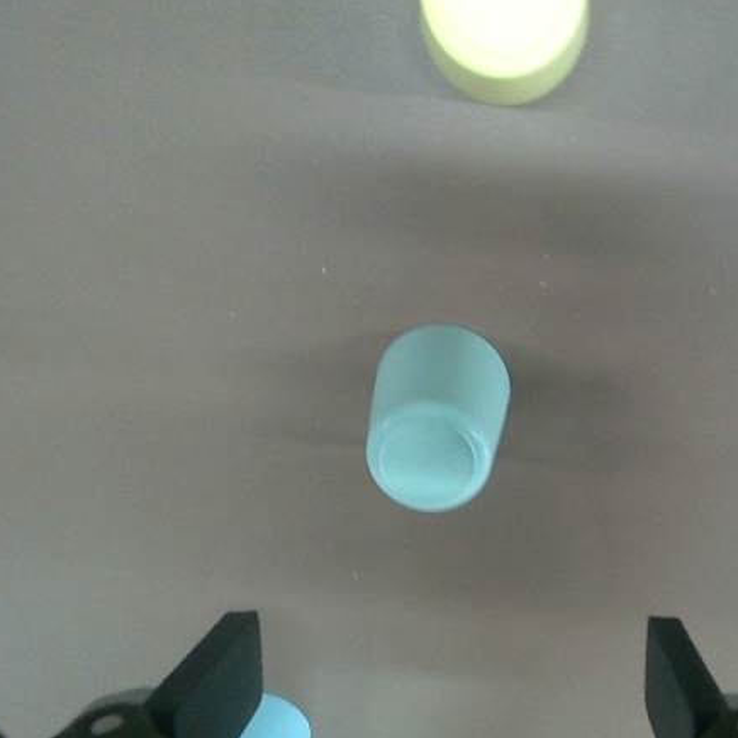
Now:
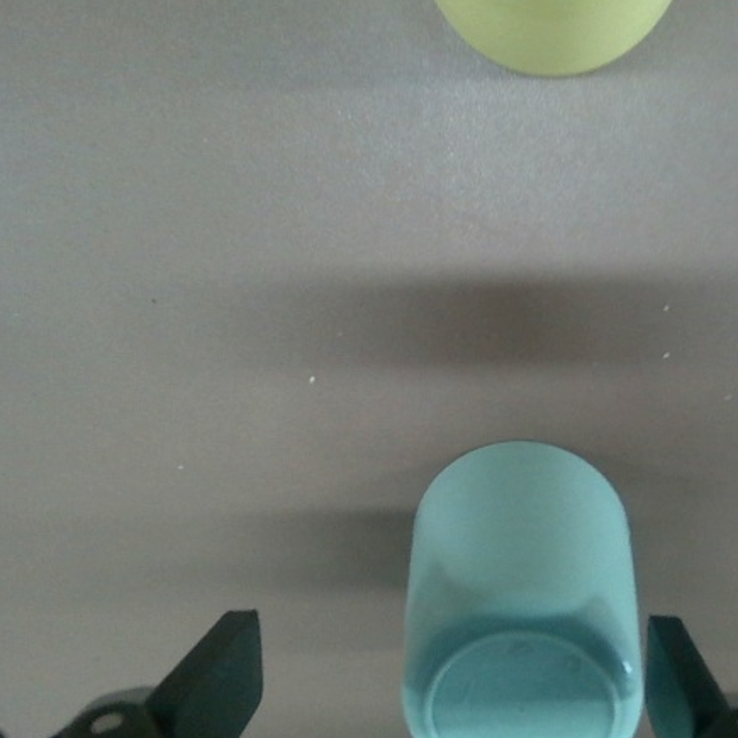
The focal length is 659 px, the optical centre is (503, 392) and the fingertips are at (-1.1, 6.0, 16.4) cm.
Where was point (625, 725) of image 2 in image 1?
[479, 473]
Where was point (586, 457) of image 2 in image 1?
[495, 345]
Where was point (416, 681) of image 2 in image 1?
[375, 439]
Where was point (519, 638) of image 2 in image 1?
[431, 424]
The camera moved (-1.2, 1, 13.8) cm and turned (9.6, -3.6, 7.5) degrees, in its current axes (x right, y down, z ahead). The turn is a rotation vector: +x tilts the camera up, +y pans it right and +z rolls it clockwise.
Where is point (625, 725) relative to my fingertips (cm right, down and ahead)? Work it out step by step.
In image 1: (479, 473)
Lens distortion: small
With the camera's turn undone = (479, 473) rotated by (-9.6, 3.6, -7.5) degrees = (539, 588)
Parallax in y = 588 - 725 = -137 px
Pixels from centre = 588 - 392 = 196 px
Depth = (focal length * move down - pixels from centre * move ahead) / parallax = (659 * 1 - 196 * 13.8) / (-137) = (659 - 2704.8) / (-137) = -2045.8 / (-137) = 14.9 cm
Right of the camera = (x - centre x) * depth / focal length = (625 - 503) * 14.9 / 659 = 2.8 cm
Down from the camera = (y - centre y) * depth / focal length = (725 - 392) * 14.9 / 659 = 7.5 cm
From the fingertips = (right, down, depth) - fingertips = (2.8, 7.5, 14.9) - (-1.1, 6.0, 16.4) = (3.9, 1.5, -1.5) cm
Would closing now pinch that exact spot? maybe
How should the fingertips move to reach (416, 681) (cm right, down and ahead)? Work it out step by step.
In image 1: (375, 439)
Lens distortion: small
With the camera's turn undone = (375, 439) rotated by (-9.6, 3.6, -7.5) degrees = (429, 565)
Parallax in y = 565 - 681 = -116 px
Pixels from centre = 565 - 392 = 173 px
Depth = (focal length * move down - pixels from centre * move ahead) / parallax = (659 * 1 - 173 * 13.8) / (-116) = (659 - 2387.4) / (-116) = -1728.4 / (-116) = 14.9 cm
Right of the camera = (x - centre x) * depth / focal length = (416 - 503) * 14.9 / 659 = -2.0 cm
Down from the camera = (y - centre y) * depth / focal length = (681 - 392) * 14.9 / 659 = 6.5 cm
From the fingertips = (right, down, depth) - fingertips = (-2.0, 6.5, 14.9) - (-1.1, 6.0, 16.4) = (-0.9, 0.5, -1.5) cm
Would closing now pinch that exact spot? yes
